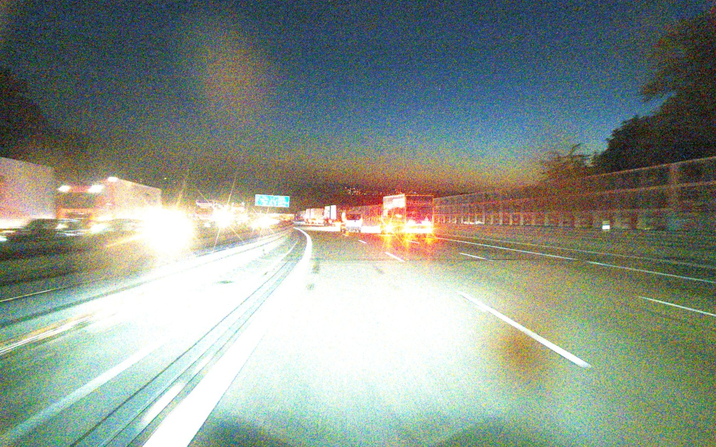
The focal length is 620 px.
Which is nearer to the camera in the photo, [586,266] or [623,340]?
[623,340]

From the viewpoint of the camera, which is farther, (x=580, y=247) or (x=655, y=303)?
(x=580, y=247)

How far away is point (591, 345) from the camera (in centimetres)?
788

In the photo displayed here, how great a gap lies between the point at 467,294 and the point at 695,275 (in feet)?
31.2

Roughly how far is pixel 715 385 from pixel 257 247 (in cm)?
1564

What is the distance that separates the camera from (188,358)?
7.06 m

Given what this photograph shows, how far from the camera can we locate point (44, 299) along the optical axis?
550 cm

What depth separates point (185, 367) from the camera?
670 centimetres

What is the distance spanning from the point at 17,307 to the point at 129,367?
155 centimetres

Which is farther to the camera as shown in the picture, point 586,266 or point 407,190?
point 407,190

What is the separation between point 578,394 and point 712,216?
22596 mm

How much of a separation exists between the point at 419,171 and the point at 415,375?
156ft

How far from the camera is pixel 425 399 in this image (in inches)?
216

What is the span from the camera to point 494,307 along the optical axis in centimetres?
1151

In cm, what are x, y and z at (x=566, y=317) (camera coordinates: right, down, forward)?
(349, 151, 1030)

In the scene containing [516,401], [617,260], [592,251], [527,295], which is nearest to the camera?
[516,401]

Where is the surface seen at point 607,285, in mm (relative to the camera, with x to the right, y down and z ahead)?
(6461, 1522, 15868)

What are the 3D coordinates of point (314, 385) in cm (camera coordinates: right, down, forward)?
(-42, 149, 598)

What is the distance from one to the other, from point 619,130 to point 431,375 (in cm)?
6059

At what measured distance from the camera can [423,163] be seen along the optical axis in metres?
53.3

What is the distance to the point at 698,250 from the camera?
24022 mm

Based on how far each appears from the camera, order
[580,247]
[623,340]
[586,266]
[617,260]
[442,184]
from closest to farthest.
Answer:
[623,340], [586,266], [617,260], [580,247], [442,184]

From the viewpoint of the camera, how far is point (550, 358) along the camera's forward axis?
23.3 ft
